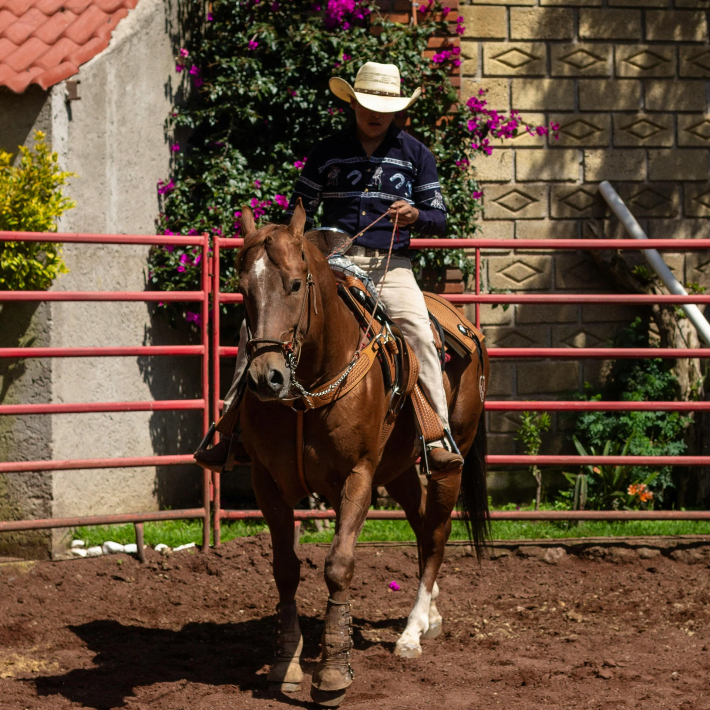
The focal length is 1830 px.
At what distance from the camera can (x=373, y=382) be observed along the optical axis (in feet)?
28.5

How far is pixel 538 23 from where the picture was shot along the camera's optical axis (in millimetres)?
17141

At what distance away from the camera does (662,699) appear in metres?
8.24

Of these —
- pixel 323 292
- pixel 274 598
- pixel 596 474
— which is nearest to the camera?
pixel 323 292

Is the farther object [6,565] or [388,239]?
[6,565]

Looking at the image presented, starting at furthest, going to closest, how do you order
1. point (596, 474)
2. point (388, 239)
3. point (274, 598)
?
point (596, 474) → point (274, 598) → point (388, 239)

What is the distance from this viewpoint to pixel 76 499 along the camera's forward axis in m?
13.8

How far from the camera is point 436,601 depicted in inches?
464

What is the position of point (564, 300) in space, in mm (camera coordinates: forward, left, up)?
(12977, -1482, 389)

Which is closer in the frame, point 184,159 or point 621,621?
point 621,621

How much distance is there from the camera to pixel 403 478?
446 inches

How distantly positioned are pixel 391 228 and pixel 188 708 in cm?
302

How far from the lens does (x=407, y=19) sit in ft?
54.0

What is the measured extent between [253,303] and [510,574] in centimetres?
584

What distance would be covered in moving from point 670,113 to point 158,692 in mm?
10620

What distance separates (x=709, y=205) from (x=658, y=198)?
53 cm

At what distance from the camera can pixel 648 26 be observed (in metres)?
17.4

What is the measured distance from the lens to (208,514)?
12742 millimetres

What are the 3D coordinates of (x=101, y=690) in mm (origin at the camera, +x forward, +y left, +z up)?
(8445, 1167, -1548)

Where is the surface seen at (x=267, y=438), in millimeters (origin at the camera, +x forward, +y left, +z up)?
(8312, 396, -377)

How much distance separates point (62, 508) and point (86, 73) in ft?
11.0

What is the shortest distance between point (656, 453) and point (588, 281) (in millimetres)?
2355

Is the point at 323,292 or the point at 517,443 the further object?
the point at 517,443
